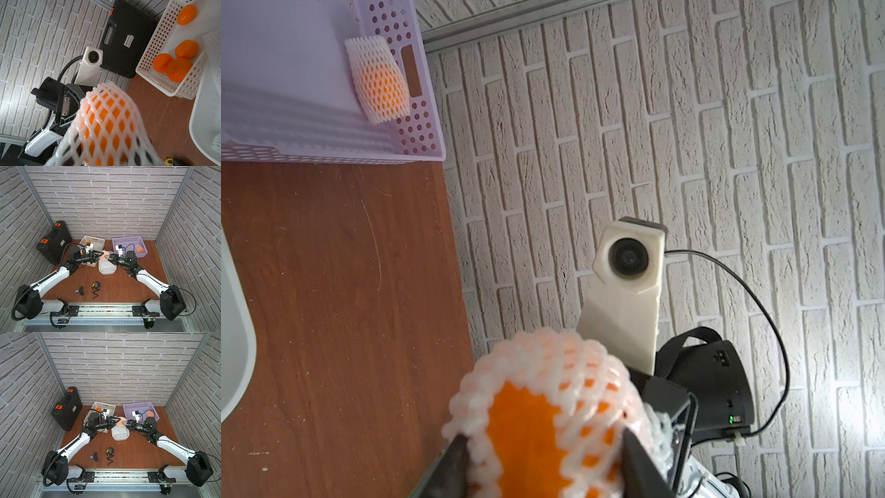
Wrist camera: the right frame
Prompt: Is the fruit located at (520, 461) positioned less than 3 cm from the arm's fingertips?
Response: Yes.

